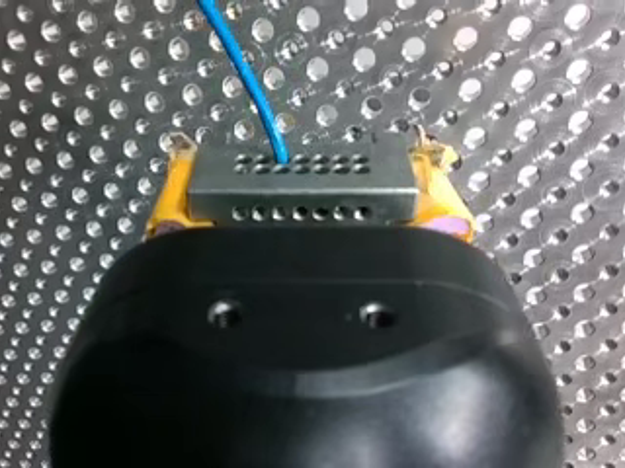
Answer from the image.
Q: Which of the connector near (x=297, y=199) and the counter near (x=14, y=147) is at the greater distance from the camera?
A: the counter
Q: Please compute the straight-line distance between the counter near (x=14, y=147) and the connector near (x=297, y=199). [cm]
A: 24.4 centimeters
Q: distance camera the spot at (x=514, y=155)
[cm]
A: 25.2 centimeters
